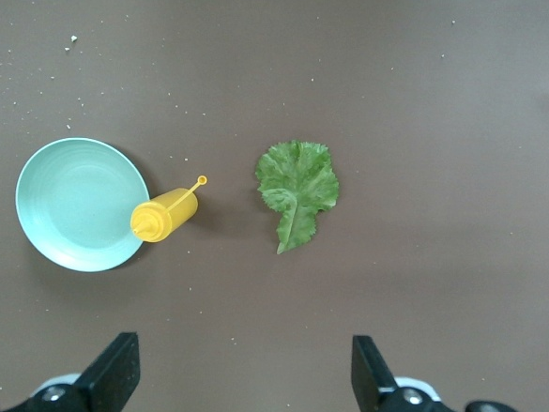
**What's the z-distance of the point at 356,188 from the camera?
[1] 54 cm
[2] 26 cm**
1

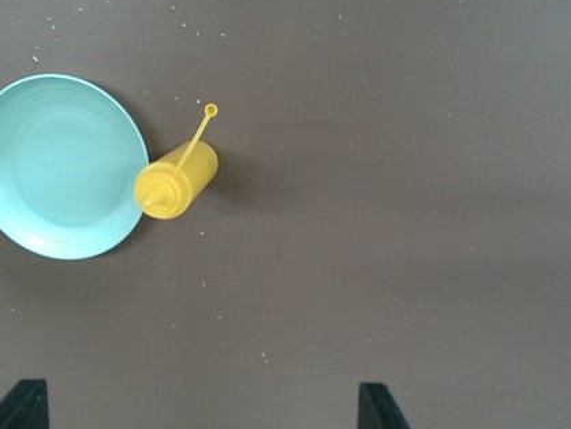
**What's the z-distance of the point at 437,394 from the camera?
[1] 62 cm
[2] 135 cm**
1

